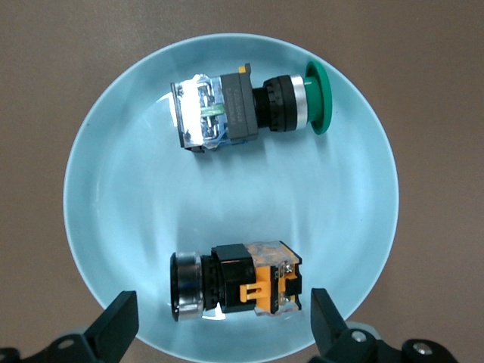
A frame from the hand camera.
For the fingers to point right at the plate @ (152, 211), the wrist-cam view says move up.
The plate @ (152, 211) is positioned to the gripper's left.
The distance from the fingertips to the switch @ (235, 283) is 0.02m.
